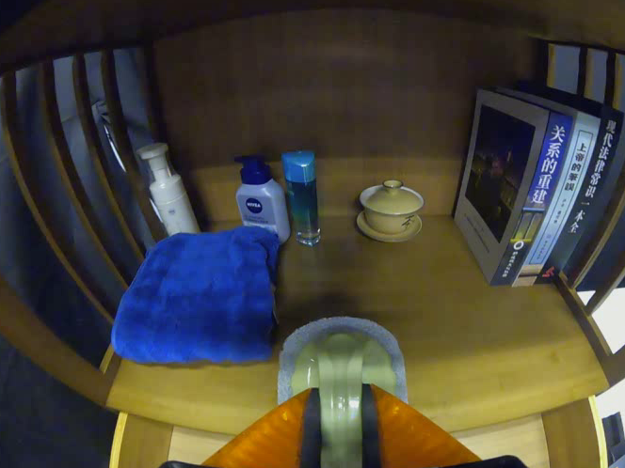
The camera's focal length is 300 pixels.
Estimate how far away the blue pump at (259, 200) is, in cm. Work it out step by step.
Actual size ≈ 6.3 cm
Edge pixels: (237, 204), (286, 196)
Apparent size = √((286 - 237)² + (204 - 196)²) = 50 px
Distance = focal length × actual size / apparent size = 300 × 6.3 / 50 = 37.8 cm
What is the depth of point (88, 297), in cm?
24.6
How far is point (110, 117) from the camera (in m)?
0.246
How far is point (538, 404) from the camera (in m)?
0.202
